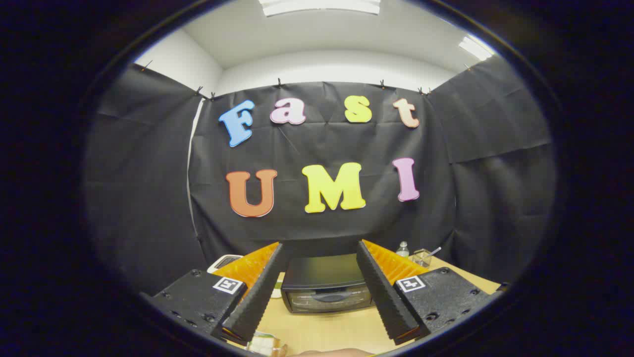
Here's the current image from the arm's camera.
<question>The black boxy toaster oven located at (324, 288) further away than the white gadget located at (224, 261)? Write 1 for yes and 0 for no.</question>
<answer>0</answer>
<question>Farther one, the surface at (416, 89) or the surface at (268, 178)? Reply in plain English.</question>
<answer>The surface at (416, 89) is the farther one.</answer>
<question>How far is the surface at (454, 204) from where the picture was taken? Reply in plain English.</question>
<answer>It's about 907 millimeters away.</answer>
<question>Which of these two is further from the camera: the surface at (329, 283), the surface at (429, 161)? Reply in plain English.</question>
<answer>The surface at (429, 161), by depth.</answer>
<question>Find the real distance, not the image one, between the white gadget located at (224, 261) and the surface at (454, 204). Reply in plain English.</question>
<answer>Somewhere around 1532 millimeters.</answer>
<question>From this vantage point, how far off is the surface at (298, 251)? Reply in plain English.</question>
<answer>Estimated at 796 millimeters.</answer>
<question>Need depth of the surface at (302, 111) from the camera. Reply in plain English.</question>
<answer>Around 902 millimeters.</answer>
